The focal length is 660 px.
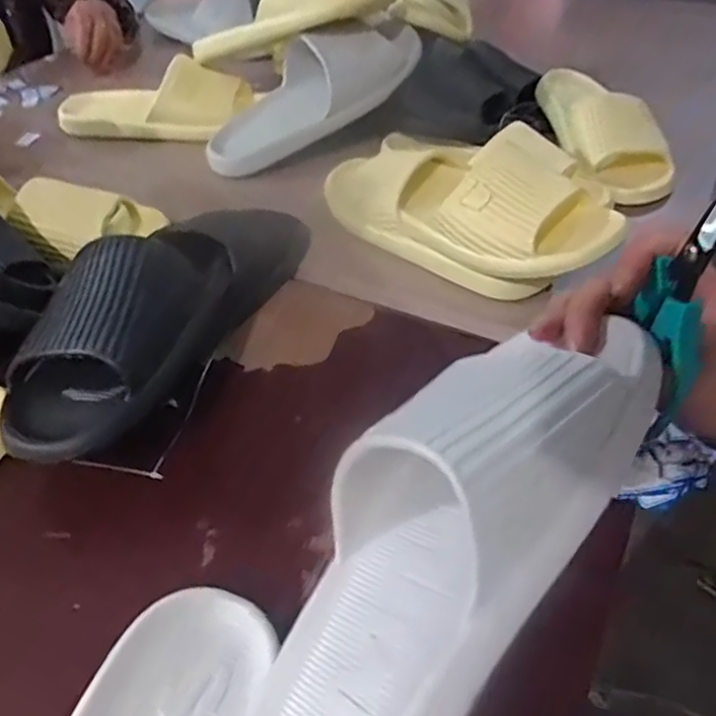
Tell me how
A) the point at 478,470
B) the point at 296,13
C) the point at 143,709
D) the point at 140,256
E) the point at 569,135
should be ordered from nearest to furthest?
the point at 478,470, the point at 143,709, the point at 140,256, the point at 296,13, the point at 569,135

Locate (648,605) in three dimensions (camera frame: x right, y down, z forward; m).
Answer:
(0.498, 0.425, 1.127)

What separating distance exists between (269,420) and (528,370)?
0.23 m

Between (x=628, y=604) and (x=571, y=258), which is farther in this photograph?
(x=628, y=604)

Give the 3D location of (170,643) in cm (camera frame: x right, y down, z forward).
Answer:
(-9.0, 13.7, 31.7)

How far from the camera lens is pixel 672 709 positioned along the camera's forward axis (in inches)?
39.37

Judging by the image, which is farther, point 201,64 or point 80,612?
point 201,64

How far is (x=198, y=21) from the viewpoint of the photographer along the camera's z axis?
0.97 meters

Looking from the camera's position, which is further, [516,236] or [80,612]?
[516,236]

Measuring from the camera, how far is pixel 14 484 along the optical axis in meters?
0.41

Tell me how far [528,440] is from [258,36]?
0.62 meters

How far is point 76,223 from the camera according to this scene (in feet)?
1.86

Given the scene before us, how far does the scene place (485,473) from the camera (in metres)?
0.23

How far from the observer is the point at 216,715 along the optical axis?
301mm

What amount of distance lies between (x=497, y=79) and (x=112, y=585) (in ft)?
2.29

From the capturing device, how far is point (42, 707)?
32.8 centimetres

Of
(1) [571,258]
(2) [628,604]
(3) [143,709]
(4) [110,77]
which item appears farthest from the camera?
(2) [628,604]

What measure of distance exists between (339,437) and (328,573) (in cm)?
16.2

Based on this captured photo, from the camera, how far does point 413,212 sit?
1.848 ft

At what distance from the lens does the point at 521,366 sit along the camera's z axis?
0.28 metres

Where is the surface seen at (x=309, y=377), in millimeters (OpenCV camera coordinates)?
(-35, 15, 483)

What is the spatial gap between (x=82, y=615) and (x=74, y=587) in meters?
0.02

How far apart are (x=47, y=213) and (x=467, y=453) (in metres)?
0.47
